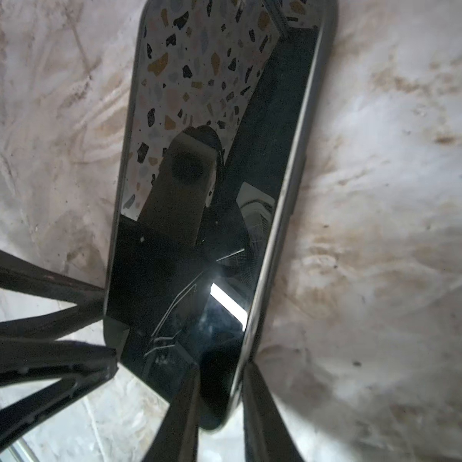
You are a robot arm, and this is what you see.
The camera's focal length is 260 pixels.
Query: From the fingertips, how far forward (along the gripper axis) is the glossy phone seen at (x=209, y=200)?
Result: 2.7 cm
Query: How do I reposition the tool tip sideways and up or down so it's aimed at the glossy phone seen at (x=209, y=200)?
Result: left by 0.3 cm / up by 5.3 cm
